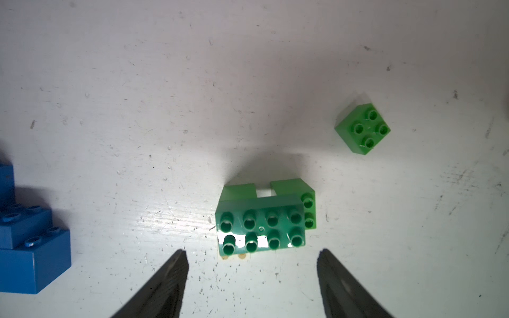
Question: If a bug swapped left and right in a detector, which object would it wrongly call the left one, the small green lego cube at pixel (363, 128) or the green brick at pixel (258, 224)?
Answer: the small green lego cube

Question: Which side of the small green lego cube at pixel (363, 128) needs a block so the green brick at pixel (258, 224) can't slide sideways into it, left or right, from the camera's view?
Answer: left

